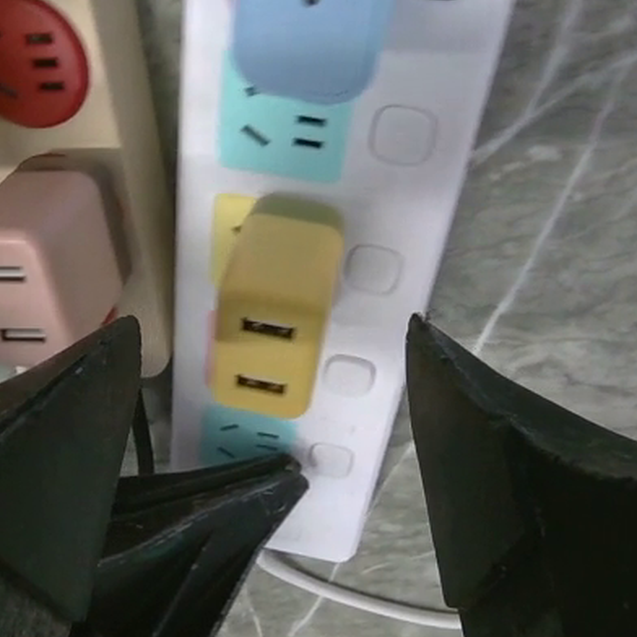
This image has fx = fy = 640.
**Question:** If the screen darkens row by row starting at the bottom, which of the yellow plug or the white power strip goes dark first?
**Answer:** The yellow plug

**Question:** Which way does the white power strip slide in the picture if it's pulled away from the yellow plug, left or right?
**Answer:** Right

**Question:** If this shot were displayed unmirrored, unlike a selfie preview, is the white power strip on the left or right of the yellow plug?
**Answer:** Right

